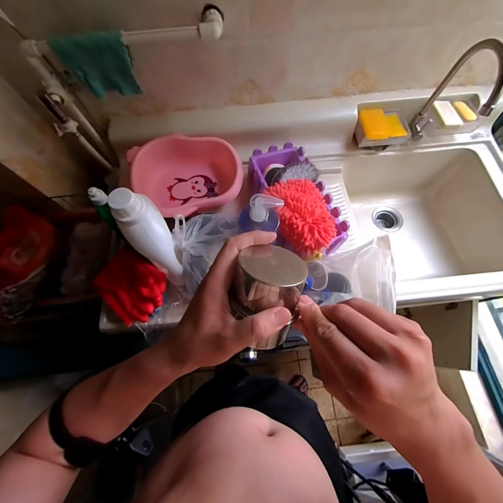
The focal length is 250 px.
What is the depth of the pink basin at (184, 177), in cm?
69.3
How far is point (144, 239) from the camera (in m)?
0.455
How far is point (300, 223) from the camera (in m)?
0.519
